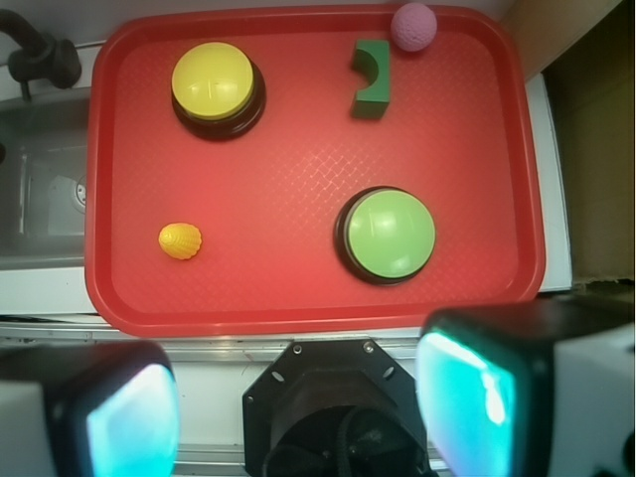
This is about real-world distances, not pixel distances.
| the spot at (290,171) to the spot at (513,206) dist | 0.229 m. |
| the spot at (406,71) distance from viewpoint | 0.333 m. |
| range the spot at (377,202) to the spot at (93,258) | 0.266 m. |
